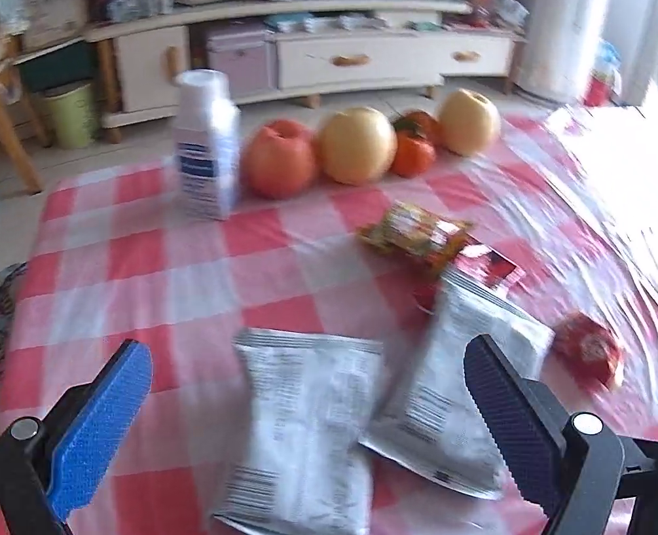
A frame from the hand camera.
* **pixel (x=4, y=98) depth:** 927 mm
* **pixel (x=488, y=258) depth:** 329 mm
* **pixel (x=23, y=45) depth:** 962 mm
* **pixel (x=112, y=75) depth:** 1121 mm
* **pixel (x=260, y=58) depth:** 1214 mm
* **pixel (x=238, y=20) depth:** 1200 mm
